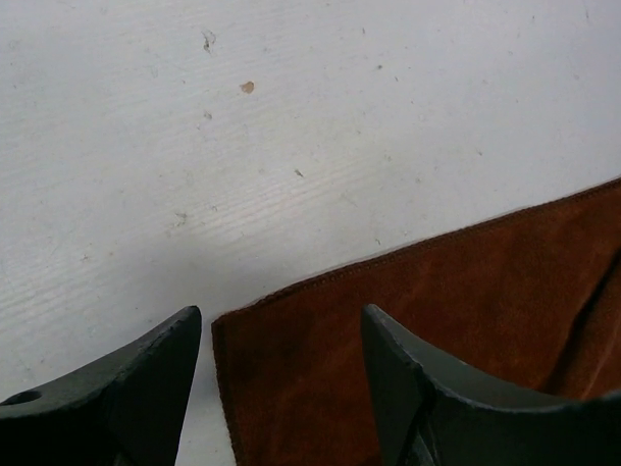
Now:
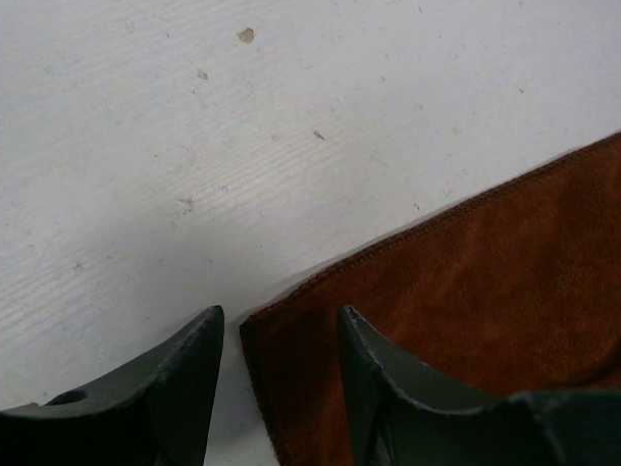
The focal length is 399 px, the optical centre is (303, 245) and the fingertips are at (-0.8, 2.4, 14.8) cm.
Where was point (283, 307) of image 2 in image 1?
[250, 312]
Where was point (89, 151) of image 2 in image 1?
[107, 166]
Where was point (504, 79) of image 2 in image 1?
[465, 142]
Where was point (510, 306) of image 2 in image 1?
[454, 337]
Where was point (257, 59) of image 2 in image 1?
[254, 107]
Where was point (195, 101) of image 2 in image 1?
[199, 135]
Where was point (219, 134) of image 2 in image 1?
[216, 163]
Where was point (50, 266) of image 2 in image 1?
[63, 256]
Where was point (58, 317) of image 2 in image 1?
[63, 298]
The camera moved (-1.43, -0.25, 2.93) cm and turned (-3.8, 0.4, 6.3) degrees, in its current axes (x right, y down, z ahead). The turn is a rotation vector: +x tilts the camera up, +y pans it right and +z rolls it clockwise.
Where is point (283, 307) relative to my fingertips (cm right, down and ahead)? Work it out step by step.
Match in image 1: (250, 312)
Lens distortion: small
Corrected for the turn = (250, 312) rotated by (3.8, -0.4, -6.3) degrees = (254, 291)
Disparity in x = 254 − 283 = -29 px
Pixels from centre = 254 − 303 = -49 px
Depth = (focal length × move right − pixels from centre × move ahead) ÷ disparity = (399 × (-1.43) − (-49) × 2.93) ÷ (-29) = (-570.57 − (-143.57)) ÷ (-29) = -427 ÷ (-29) = 14.7 cm
Right of the camera = (x − centre x) × depth ÷ focal length = (283 − 303) × 14.7 ÷ 399 = -0.7 cm
Down from the camera = (y − centre y) × depth ÷ focal length = (307 − 245) × 14.7 ÷ 399 = 2.3 cm
From the fingertips = (right, down, depth) − fingertips = (-0.7, 2.3, 14.7) − (-0.8, 2.4, 14.8) = (0.1, -0.1, -0.1) cm
Between the fingers? yes
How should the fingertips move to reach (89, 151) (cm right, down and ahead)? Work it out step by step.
Match in image 1: (107, 166)
Lens distortion: small
Corrected for the turn = (107, 166) rotated by (3.8, -0.4, -6.3) degrees = (92, 161)
Disparity in y = 161 − 151 = 10 px
Pixels from centre = 161 − 245 = -84 px
Depth = (focal length × move down − pixels from centre × move ahead) ÷ disparity = (399 × (-0.25) − (-84) × 2.93) ÷ 10 = (-99.75 − (-246.12)) ÷ 10 = 146.37 ÷ 10 = 14.6 cm
Right of the camera = (x − centre x) × depth ÷ focal length = (89 − 303) × 14.6 ÷ 399 = -7.8 cm
Down from the camera = (y − centre y) × depth ÷ focal length = (151 − 245) × 14.6 ÷ 399 = -3.4 cm
From the fingertips = (right, down, depth) − fingertips = (-7.8, -3.4, 14.6) − (-0.8, 2.4, 14.8) = (-7.0, -5.8, -0.2) cm
Between the fingers? no
